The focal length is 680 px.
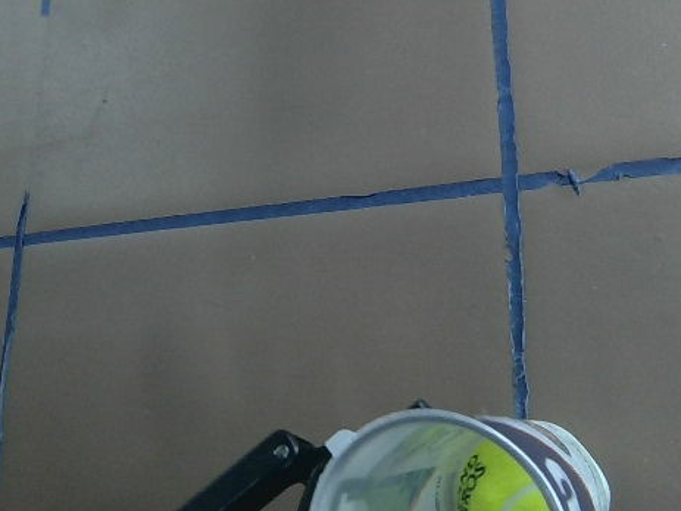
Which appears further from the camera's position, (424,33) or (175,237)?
(175,237)

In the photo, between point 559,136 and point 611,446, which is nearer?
point 611,446

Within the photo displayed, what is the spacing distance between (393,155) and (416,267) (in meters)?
0.078

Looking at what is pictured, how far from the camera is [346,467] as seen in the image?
221 mm

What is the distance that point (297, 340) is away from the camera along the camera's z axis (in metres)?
0.452

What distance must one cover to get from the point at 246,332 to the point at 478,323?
0.160 m

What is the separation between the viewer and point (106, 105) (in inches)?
22.10

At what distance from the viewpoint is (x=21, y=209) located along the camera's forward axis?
22.64 inches

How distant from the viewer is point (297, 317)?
0.455m

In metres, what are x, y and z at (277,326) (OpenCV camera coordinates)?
(-0.043, 0.048, 0.461)

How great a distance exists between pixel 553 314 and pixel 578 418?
2.34 inches

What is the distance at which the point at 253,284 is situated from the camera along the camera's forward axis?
474 millimetres

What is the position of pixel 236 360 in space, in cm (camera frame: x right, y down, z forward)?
(-7.2, 7.2, 46.8)

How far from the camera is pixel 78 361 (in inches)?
20.48

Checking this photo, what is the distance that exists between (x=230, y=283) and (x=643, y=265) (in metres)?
0.268

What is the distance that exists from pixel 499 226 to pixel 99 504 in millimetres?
340

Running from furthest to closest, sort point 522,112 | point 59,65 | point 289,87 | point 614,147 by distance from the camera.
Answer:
1. point 59,65
2. point 289,87
3. point 522,112
4. point 614,147

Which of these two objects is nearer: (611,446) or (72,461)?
(611,446)

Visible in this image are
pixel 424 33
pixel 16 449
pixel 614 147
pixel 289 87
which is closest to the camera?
pixel 614 147

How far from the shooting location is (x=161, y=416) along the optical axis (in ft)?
1.582

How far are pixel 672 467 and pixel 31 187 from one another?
515mm

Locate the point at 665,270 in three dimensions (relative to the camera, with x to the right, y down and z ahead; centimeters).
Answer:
(18.0, 0.8, 37.3)

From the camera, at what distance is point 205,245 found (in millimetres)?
496
